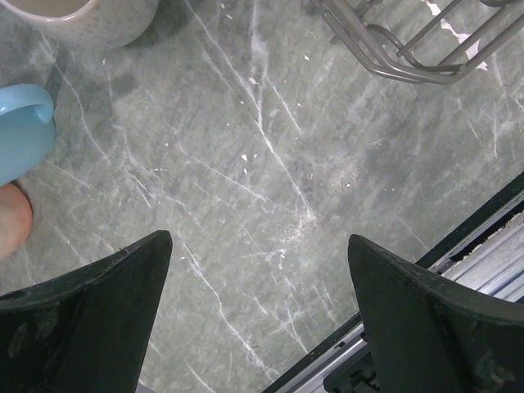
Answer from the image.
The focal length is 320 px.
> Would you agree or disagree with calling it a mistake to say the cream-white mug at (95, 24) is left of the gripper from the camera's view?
Disagree.
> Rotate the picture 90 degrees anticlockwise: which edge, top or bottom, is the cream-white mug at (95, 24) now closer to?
Bottom.
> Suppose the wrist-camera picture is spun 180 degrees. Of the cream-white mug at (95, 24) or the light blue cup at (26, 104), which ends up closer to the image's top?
The light blue cup.
